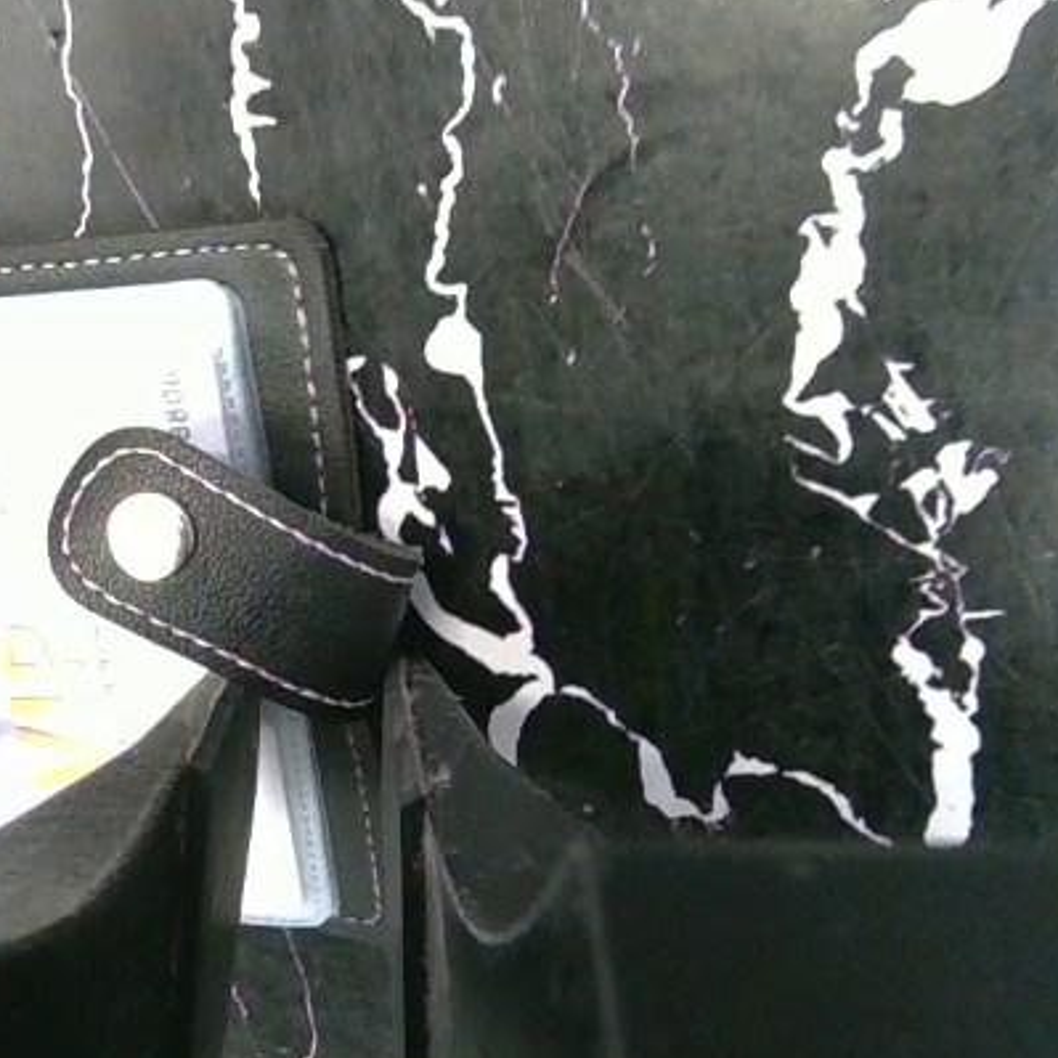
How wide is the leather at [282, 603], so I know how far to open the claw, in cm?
2.1 centimetres

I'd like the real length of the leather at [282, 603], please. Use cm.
4.1 centimetres

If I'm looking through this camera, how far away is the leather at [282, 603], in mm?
129 millimetres

